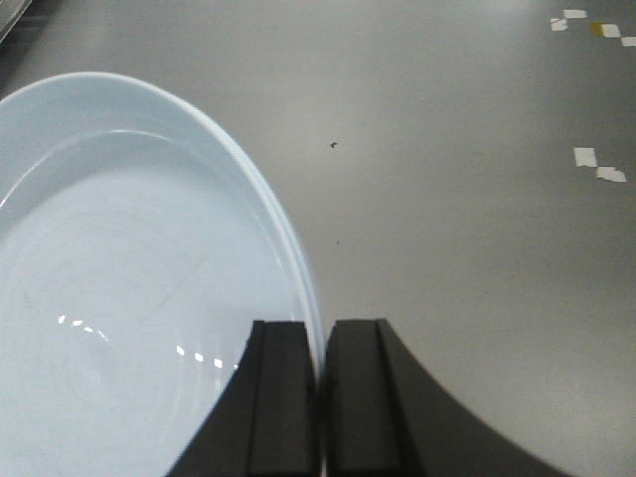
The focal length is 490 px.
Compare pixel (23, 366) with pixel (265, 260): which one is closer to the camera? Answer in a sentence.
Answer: In this photo, of pixel (23, 366) and pixel (265, 260), the one closer to the camera is pixel (265, 260).
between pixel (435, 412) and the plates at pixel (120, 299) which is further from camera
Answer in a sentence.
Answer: Checking pixel (435, 412) against the plates at pixel (120, 299), the farther from the camera turns out to be the plates at pixel (120, 299).
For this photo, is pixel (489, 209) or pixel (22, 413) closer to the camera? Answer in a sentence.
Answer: In this photo, of pixel (489, 209) and pixel (22, 413), the one closer to the camera is pixel (22, 413).
